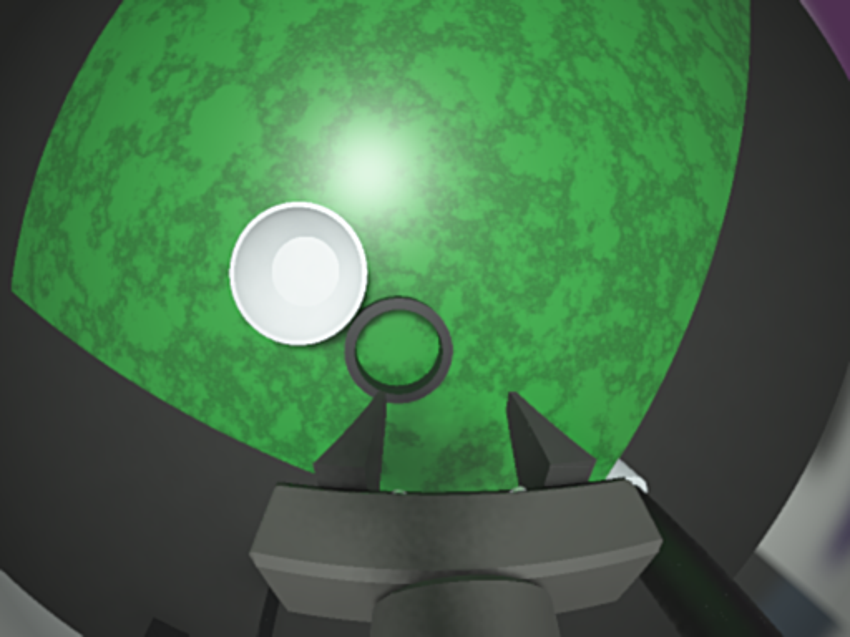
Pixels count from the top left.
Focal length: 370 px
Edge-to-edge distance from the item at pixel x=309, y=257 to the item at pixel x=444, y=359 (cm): 1.0
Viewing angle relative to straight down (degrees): 12
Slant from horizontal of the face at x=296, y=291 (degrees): 0
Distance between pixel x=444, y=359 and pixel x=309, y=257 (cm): 14.8
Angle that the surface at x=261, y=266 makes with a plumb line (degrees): 38
